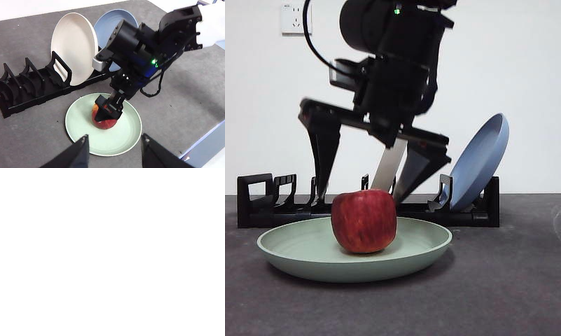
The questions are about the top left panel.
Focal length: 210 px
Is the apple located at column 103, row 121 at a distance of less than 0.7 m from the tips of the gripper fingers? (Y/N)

Y

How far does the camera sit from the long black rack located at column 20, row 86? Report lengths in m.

0.505 m

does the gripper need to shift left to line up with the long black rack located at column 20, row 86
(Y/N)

Y

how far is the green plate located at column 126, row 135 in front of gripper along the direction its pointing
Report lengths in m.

0.364 m

